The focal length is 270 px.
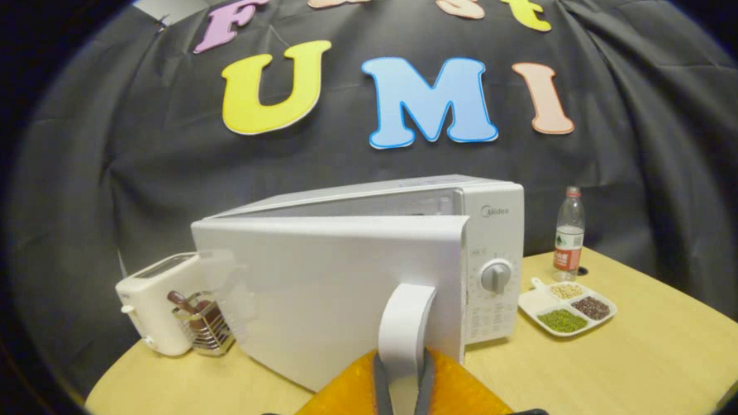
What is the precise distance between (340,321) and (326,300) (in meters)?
0.020

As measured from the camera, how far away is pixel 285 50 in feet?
2.202

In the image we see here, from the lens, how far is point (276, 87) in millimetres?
673

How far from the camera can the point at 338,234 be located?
0.510 ft

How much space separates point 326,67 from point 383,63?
16.9 cm

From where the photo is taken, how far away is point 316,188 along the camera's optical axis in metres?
0.697

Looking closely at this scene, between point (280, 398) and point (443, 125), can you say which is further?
point (443, 125)

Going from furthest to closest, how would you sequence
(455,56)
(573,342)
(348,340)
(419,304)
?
(455,56) → (573,342) → (348,340) → (419,304)

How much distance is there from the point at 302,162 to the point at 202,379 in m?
0.621

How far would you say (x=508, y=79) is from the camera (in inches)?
26.91

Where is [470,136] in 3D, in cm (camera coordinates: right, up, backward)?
(28.5, 23.7, -69.6)

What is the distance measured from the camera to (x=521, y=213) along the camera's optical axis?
0.922 ft

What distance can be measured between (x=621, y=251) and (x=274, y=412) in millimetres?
1196

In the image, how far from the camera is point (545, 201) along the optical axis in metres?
0.691

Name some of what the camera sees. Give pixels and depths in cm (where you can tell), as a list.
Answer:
- wooden table [655, 365]
- white microwave oven [448, 250]: 12.3 cm
- divided food tray [568, 307]: 36.1 cm
- white toaster [154, 312]
- water bottle [570, 238]

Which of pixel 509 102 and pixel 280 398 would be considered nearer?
pixel 280 398

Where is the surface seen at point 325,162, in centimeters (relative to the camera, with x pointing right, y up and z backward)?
(-11.8, 13.7, -69.1)

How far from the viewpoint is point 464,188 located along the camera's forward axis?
0.284 m
